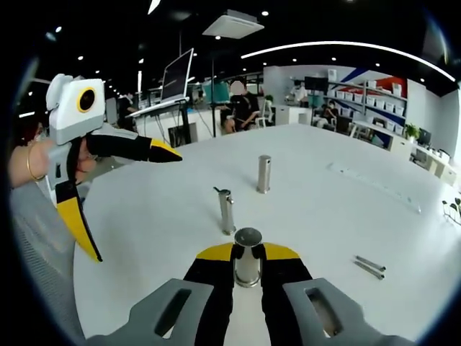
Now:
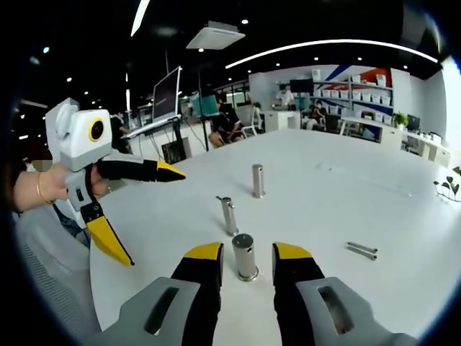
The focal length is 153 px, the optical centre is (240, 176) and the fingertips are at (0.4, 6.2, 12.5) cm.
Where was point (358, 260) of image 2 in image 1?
[365, 277]
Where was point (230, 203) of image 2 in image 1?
[229, 197]
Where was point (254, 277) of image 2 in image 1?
[255, 282]
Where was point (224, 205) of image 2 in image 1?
[222, 198]
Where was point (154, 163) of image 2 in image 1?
[148, 140]
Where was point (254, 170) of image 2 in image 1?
[261, 162]
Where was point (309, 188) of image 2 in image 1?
[318, 189]
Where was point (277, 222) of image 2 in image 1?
[281, 223]
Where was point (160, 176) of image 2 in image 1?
[153, 155]
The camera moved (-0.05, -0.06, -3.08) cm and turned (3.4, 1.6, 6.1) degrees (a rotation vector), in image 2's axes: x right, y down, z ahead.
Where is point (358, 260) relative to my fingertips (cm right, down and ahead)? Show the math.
Same point in image 1: (365, 277)
Lens distortion: too large to triangulate
Depth ≈ 13.2 cm
Right of the camera ≈ 15.4 cm
Down from the camera ≈ 11.0 cm
Offset = (right, down, depth) − fingertips = (15.4, 11.0, 13.2) − (0.4, 6.2, 12.5) = (15.0, 4.8, 0.7) cm
Would the fingertips close on that exact spot? no
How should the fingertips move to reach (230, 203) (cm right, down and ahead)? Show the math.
Same point in image 1: (229, 197)
Lens distortion: small
Without the rotation = (229, 197) rotated by (-3.4, -1.6, -6.1) degrees = (227, 208)
Disparity in y = 208 − 203 = 5 px, too small to triangulate
Depth ≈ 18.9 cm
Right of the camera = (x − centre x) × depth / focal length = (230 − 240) × 18.9 / 153 = -1.2 cm
Down from the camera = (y − centre y) × depth / focal length = (203 − 176) × 18.9 / 153 = 3.3 cm
Offset = (right, down, depth) − fingertips = (-1.2, 3.3, 18.9) − (0.4, 6.2, 12.5) = (-1.6, -2.9, 6.4) cm
Would the fingertips close on that exact spot? no
